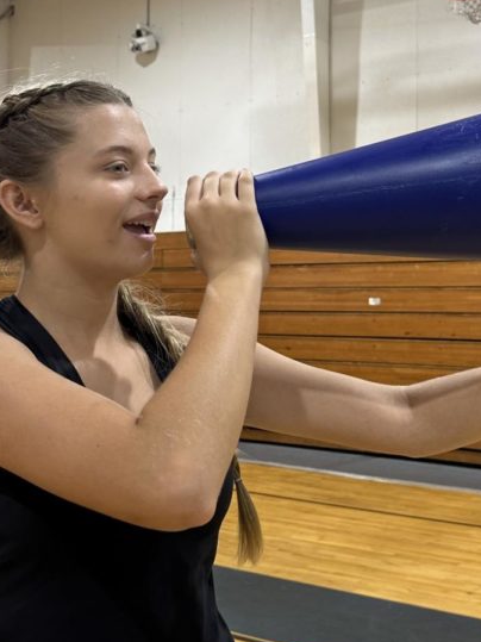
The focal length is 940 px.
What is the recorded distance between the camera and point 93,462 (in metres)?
0.76

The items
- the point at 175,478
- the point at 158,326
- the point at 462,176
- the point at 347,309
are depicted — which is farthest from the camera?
the point at 347,309

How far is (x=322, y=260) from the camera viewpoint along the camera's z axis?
26.3 ft

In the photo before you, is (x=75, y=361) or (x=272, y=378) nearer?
(x=75, y=361)

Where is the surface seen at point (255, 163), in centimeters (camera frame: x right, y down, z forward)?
(15, -153, 902)

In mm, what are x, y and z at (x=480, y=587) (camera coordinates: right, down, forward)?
(992, 1091, 3961)

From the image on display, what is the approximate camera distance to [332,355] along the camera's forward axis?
7.88m

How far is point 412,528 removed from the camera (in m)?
5.09

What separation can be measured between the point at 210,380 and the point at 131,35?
32.3ft

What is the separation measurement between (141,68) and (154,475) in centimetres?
967

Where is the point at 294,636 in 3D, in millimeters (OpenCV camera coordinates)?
(192, 1088, 3385)

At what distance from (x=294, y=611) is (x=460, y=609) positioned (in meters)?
0.63

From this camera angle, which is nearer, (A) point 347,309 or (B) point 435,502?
(B) point 435,502

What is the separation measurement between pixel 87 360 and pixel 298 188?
0.28 meters

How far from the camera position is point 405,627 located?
137 inches

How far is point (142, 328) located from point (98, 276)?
6.0 inches

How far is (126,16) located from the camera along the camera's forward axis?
33.0 ft

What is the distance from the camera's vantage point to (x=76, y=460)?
2.52 feet

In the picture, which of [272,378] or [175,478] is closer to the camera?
[175,478]

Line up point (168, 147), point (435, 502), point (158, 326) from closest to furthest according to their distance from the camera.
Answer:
point (158, 326) → point (435, 502) → point (168, 147)

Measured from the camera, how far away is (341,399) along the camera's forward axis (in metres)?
1.13

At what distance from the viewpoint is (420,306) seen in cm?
739

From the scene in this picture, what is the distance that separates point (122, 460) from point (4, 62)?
11101 mm
